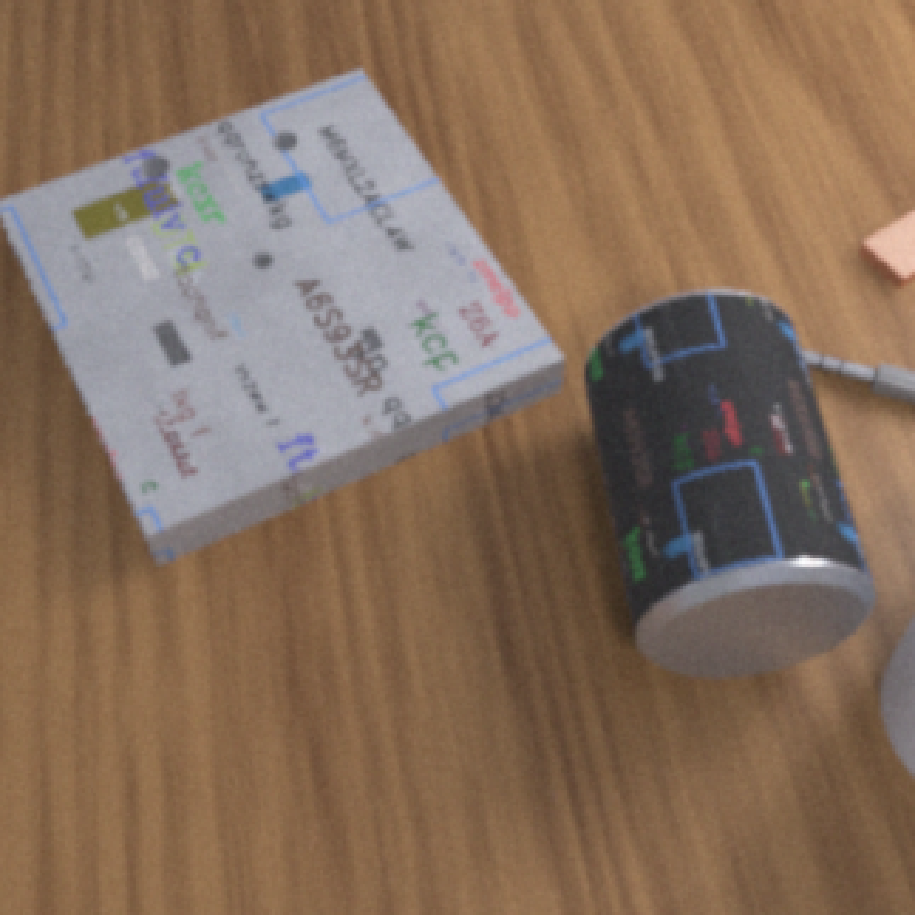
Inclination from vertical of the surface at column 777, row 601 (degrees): 0 degrees
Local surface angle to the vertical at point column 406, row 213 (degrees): 90 degrees
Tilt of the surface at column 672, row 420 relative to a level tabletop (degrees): 31 degrees
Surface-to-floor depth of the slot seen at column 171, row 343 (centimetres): 1.2 cm
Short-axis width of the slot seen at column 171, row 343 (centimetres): 0.8 cm
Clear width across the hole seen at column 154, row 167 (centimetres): 1.3 cm
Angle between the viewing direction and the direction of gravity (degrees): 33 degrees
